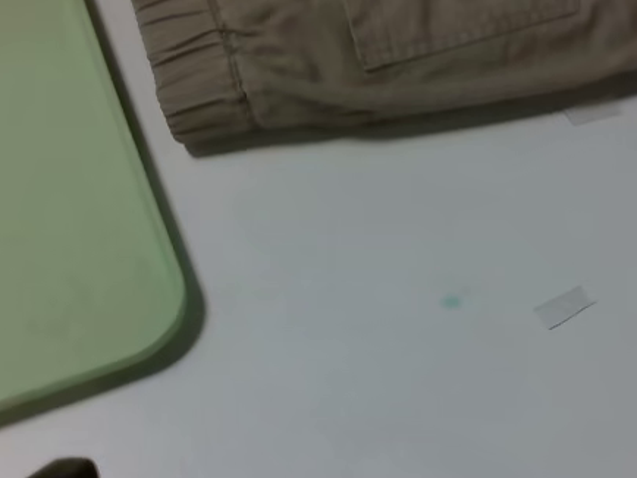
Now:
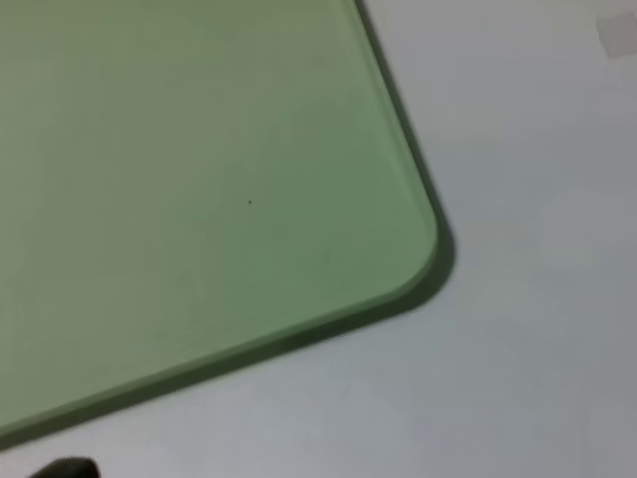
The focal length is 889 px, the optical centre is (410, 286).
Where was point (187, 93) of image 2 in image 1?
out of view
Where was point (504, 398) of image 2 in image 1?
[252, 461]
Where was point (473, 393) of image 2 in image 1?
[220, 458]
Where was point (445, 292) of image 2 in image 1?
[194, 354]
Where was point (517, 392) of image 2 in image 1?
[265, 454]
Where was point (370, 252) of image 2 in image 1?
[114, 314]
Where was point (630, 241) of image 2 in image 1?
[378, 300]
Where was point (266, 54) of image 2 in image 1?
[5, 104]
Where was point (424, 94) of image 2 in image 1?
[177, 151]
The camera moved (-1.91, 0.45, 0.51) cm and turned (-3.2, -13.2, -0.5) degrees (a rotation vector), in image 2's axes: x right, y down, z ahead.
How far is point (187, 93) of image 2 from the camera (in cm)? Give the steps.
Match in image 1: out of view, so can't triangulate
Depth by eye ≈ 50.3 cm
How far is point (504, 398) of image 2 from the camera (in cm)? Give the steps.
Match in image 1: (252, 461)
Lens distortion: small
With the camera's turn undone = (252, 461) rotated by (3.2, 13.2, 0.5) degrees = (458, 407)
Shift in x = 458 - 504 = -46 px
Pixels from centre = 458 - 410 = 48 px
Depth = (focal length * move right - pixels from centre * move ahead) / shift = (889 * (-1.91) - 48 * 0.51) / (-46) = (-1697.99 - 24.48) / (-46) = -1722.47 / (-46) = 37.4 cm
